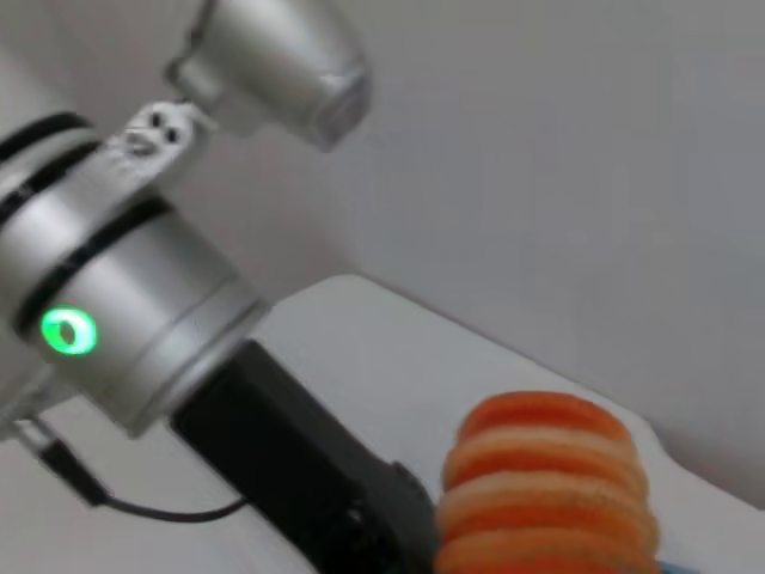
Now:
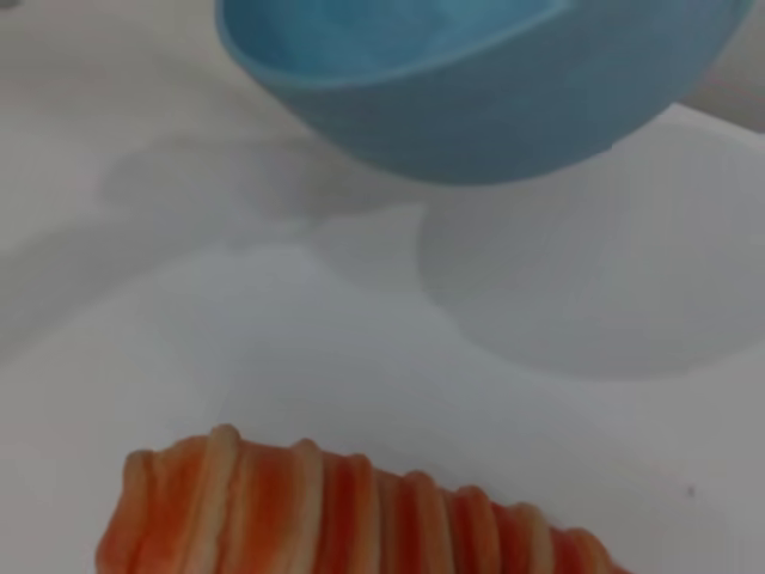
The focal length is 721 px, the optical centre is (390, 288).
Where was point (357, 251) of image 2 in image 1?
out of view
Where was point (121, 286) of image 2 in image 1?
out of view
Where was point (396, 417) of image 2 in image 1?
out of view
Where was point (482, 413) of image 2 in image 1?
out of view
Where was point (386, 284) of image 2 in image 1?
out of view
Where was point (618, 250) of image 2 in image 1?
out of view
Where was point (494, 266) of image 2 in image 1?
out of view
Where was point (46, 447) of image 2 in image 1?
out of view
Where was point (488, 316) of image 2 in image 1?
out of view
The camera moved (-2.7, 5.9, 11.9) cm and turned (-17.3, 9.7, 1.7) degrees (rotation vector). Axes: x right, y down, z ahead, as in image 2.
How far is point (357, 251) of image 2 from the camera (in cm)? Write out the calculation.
Match in image 1: out of view, so can't triangulate
Depth ≈ 32.5 cm
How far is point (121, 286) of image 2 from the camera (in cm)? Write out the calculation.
Match in image 1: out of view, so can't triangulate
Depth ≈ 32.2 cm
